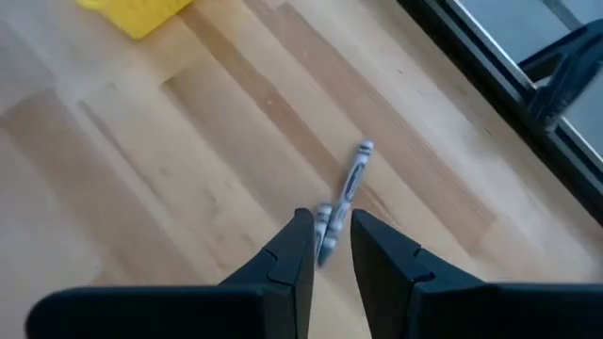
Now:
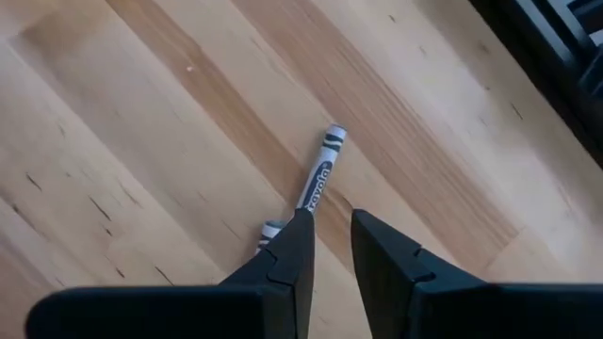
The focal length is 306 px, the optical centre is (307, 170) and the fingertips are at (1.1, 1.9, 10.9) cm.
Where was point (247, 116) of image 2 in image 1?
[306, 132]
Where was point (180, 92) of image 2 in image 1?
[263, 118]
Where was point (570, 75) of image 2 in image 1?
[521, 108]
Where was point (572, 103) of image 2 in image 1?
[527, 128]
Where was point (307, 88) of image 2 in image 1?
[346, 114]
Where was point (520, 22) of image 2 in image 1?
[485, 74]
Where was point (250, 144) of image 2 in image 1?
[308, 151]
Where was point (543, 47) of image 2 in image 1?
[499, 89]
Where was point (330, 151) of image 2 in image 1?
[363, 155]
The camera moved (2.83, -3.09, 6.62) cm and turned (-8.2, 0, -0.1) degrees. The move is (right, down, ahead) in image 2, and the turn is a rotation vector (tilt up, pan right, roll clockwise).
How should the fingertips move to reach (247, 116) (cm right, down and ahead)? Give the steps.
Match in image 1: (306, 132)
Lens distortion: small
With the camera's turn undone = (306, 132) rotated by (8.2, 0, 0.1) degrees = (306, 86)
Disparity in x = 306 - 247 = 59 px
Pixels from centre = 306 - 307 = -1 px
Depth = (focal length * move right - pixels from centre * move ahead) / disparity = (306 * 2.83 - (-1) * 6.62) / 59 = (865.98 - (-6.62)) / 59 = 872.6 / 59 = 14.8 cm
Right of the camera = (x - centre x) * depth / focal length = (247 - 307) * 14.8 / 306 = -2.9 cm
Down from the camera = (y - centre y) * depth / focal length = (116 - 170) * 14.8 / 306 = -2.6 cm
From the fingertips = (right, down, depth) - fingertips = (-2.9, -2.6, 14.8) - (1.1, 1.9, 10.9) = (-4.0, -4.5, 3.9) cm
Would the fingertips close on that exact spot? no
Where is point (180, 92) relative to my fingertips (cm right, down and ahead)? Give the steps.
Match in image 1: (263, 118)
Lens distortion: small
With the camera's turn undone = (263, 118) rotated by (8.2, 0, 0.1) degrees = (262, 71)
Disparity in x = 262 - 180 = 82 px
Pixels from centre = 262 - 307 = -45 px
Depth = (focal length * move right - pixels from centre * move ahead) / disparity = (306 * 2.83 - (-45) * 6.62) / 82 = (865.98 - (-297.9)) / 82 = 1163.88 / 82 = 14.2 cm
Right of the camera = (x - centre x) * depth / focal length = (180 - 307) * 14.2 / 306 = -5.9 cm
Down from the camera = (y - centre y) * depth / focal length = (92 - 170) * 14.2 / 306 = -3.6 cm
From the fingertips = (right, down, depth) - fingertips = (-5.9, -3.6, 14.2) - (1.1, 1.9, 10.9) = (-7.0, -5.5, 3.3) cm
Would the fingertips close on that exact spot? no
